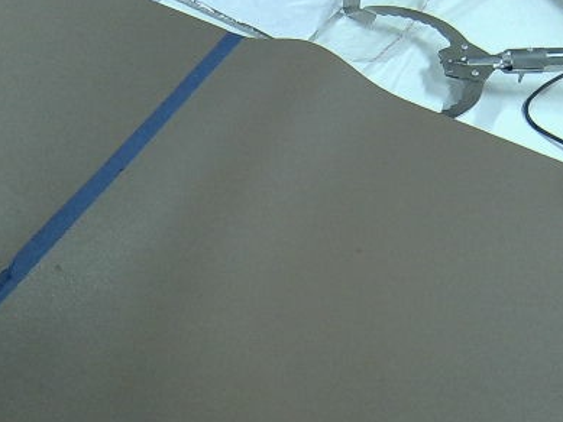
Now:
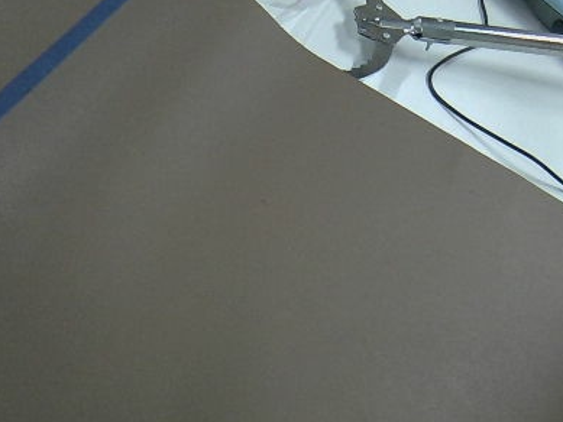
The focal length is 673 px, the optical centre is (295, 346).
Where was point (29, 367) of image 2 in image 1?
out of view
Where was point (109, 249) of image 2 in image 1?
[206, 315]
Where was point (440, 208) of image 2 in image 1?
[555, 238]
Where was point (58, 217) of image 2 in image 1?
[155, 288]
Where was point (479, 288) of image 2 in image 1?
out of view
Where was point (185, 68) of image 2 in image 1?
[272, 129]
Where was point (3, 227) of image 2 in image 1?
[102, 303]
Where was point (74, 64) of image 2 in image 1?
[164, 139]
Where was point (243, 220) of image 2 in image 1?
[341, 272]
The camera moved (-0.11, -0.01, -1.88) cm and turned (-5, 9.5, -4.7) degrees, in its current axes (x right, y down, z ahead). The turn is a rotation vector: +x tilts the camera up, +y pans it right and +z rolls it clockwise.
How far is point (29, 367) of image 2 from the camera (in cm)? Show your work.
In image 1: out of view, so can't triangulate
Depth: about 24.9 cm
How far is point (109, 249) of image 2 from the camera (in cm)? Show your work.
In image 1: (206, 315)
Lens distortion: small
Corrected for the turn = (206, 315) rotated by (5, -9.5, 4.7) degrees = (93, 241)
Parallax in x = 93 - 109 = -16 px
Pixels from centre = 93 - 295 = -202 px
Depth = (focal length * move right - pixels from centre * move ahead) / parallax = (673 * (-0.11) - (-202) * (-1.88)) / (-16) = (-74.03 - 379.76) / (-16) = -453.79 / (-16) = 28.4 cm
